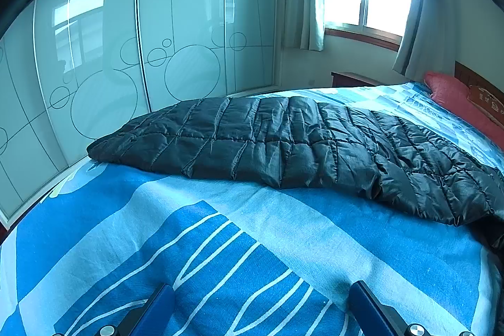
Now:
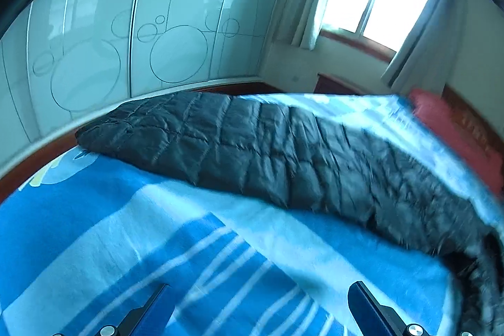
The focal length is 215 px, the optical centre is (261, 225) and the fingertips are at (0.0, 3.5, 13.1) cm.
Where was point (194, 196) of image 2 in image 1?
[189, 188]
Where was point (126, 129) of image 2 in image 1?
[130, 138]
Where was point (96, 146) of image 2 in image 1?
[104, 157]
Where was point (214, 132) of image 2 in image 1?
[211, 130]
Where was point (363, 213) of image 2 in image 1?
[365, 181]
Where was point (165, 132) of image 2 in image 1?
[165, 136]
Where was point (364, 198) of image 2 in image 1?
[365, 167]
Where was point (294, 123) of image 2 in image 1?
[292, 111]
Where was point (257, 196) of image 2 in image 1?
[250, 180]
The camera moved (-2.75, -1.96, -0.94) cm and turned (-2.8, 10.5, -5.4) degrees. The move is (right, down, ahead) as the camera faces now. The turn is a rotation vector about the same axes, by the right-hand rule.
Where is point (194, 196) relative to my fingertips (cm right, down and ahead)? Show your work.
Same point in image 1: (189, 188)
Lens distortion: small
With the camera's turn undone = (189, 188) rotated by (2.8, -10.5, 5.4) degrees = (146, 164)
Parallax in x = 146 − 194 = -48 px
Pixels from centre = 146 − 261 = -115 px
Depth = (focal length × move right − pixels from centre × move ahead) / parallax = (215 × (-2.75) − (-115) × (-0.94)) / (-48) = (-591.25 − 108.1) / (-48) = -699.35 / (-48) = 14.6 cm
Right of the camera ≈ -4.7 cm
Down from the camera ≈ -2.0 cm
Offset = (right, down, depth) − fingertips = (-4.7, -2.0, 14.6) − (0.0, 3.5, 13.1) = (-4.7, -5.5, 1.5) cm
Would closing now pinch that exact spot? no
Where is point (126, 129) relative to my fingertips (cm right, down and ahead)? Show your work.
Same point in image 1: (130, 138)
Lens distortion: noticeable, but triangulation still works here
With the camera's turn undone = (130, 138) rotated by (2.8, -10.5, 5.4) degrees = (76, 96)
Parallax in x = 76 − 126 = -50 px
Pixels from centre = 76 − 261 = -185 px
Depth = (focal length × move right − pixels from centre × move ahead) / parallax = (215 × (-2.75) − (-185) × (-0.94)) / (-50) = (-591.25 − 173.9) / (-50) = -765.15 / (-50) = 15.3 cm
Right of the camera ≈ -12.2 cm
Down from the camera ≈ -8.7 cm
Offset = (right, down, depth) − fingertips = (-12.2, -8.7, 15.3) − (0.0, 3.5, 13.1) = (-12.2, -12.2, 2.2) cm
Would closing now pinch that exact spot? no
